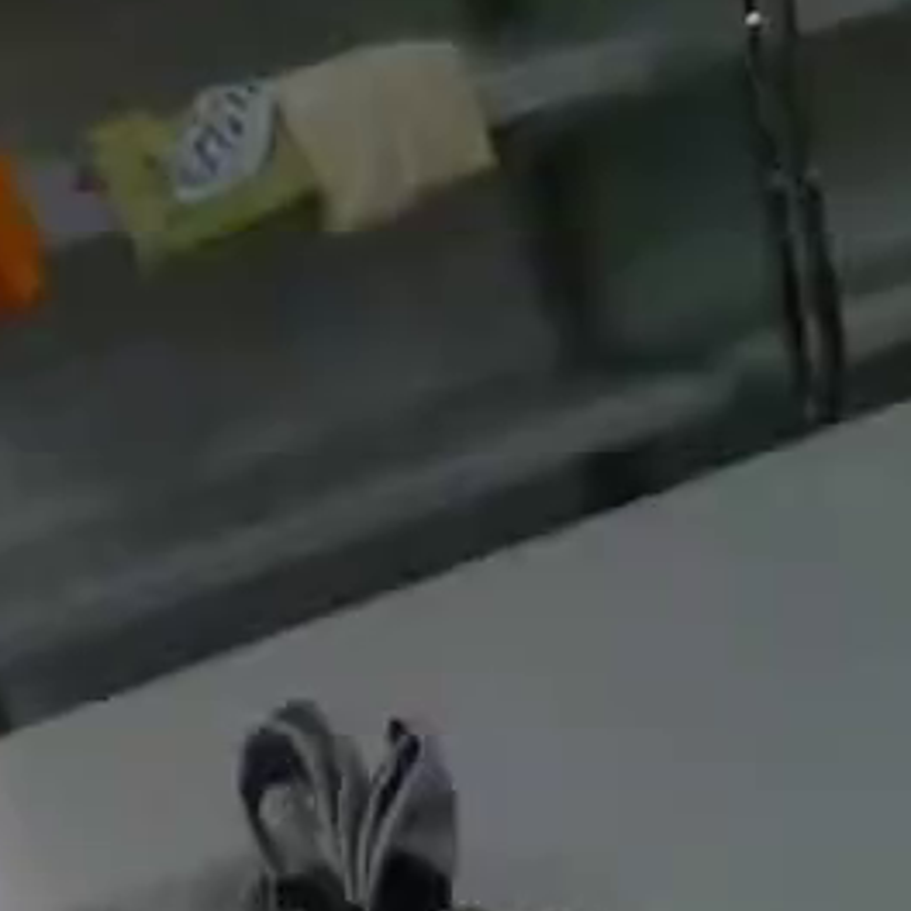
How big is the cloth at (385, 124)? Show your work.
True span ≈ 15.9 cm
Edges: (360, 48), (413, 205)
Span in the image = √((413 − 360)² + (205 − 48)²) = 166 px
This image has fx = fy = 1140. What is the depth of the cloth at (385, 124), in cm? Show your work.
Depth = focal length × true span / span in the image = 1140 × 15.9 / 166 = 109.2 cm
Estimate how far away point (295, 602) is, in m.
1.541
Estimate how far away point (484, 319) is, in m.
1.573
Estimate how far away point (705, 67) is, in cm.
115.6
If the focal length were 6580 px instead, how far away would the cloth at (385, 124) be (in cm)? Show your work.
Depth = focal length × true span / span in the image = 6580 × 15.9 / 166 = 630.3 cm
